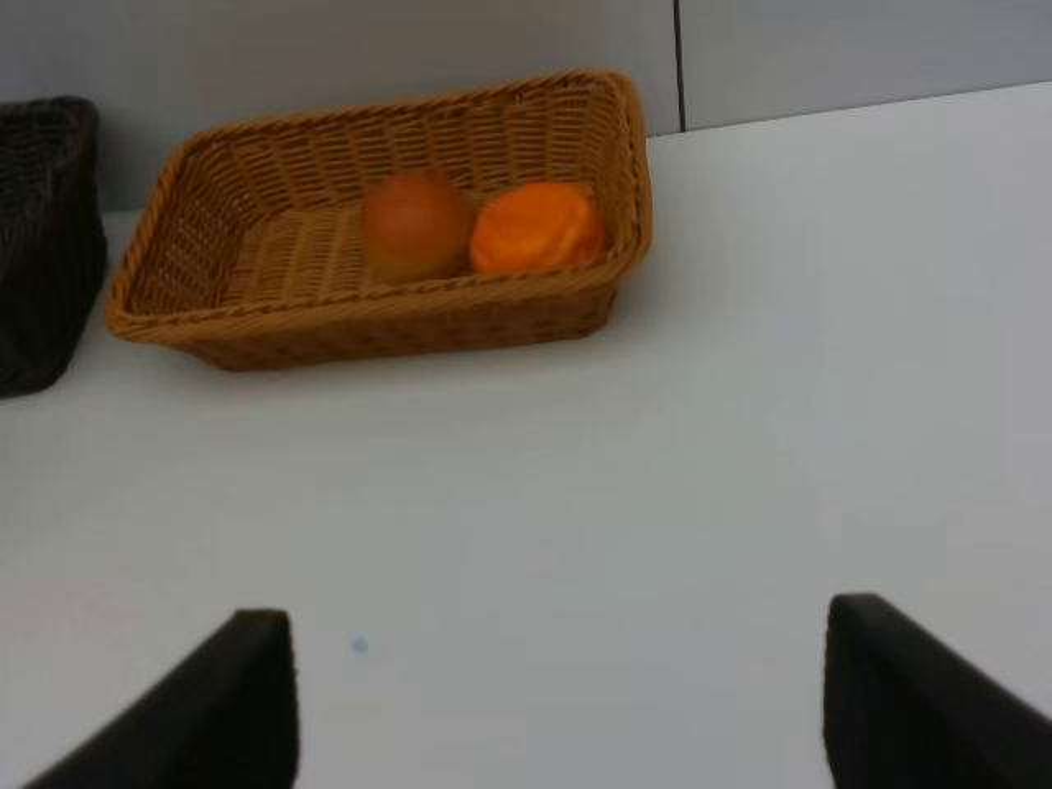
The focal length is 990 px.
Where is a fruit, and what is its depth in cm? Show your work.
Location: (415, 212)
Opposite edges: (362, 228), (470, 228)
Span in the image = 470 − 362 = 108 px
Physical span ≈ 6.2 cm
Distance from the camera = focal length × physical span ÷ span in the image = 990 × 6.2 ÷ 108 = 56.8 cm
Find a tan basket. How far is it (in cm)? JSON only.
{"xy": [242, 275], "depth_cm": 62.4}
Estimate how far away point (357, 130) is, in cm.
62.7
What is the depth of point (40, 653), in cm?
45.8
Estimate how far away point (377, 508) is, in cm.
48.6
